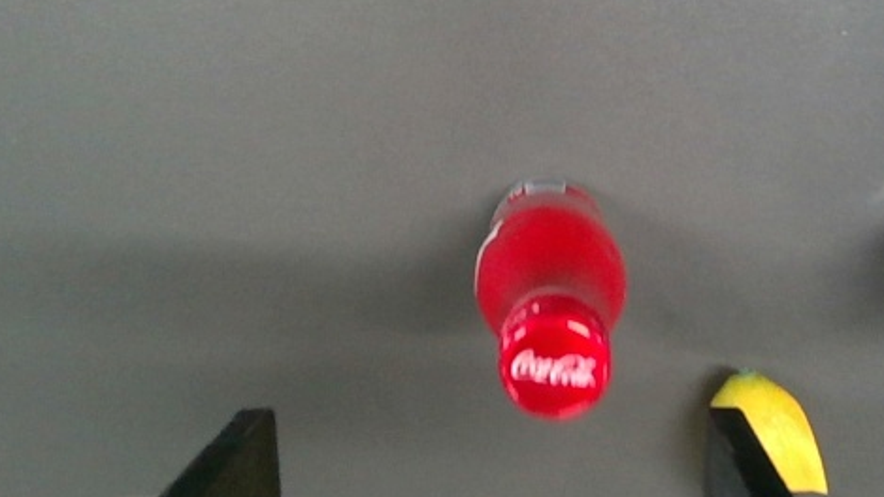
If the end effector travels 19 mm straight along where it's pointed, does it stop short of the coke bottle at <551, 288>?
yes
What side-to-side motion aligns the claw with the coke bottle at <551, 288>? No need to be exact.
right: 15 mm
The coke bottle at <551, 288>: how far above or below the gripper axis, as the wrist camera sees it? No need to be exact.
up: 17 mm
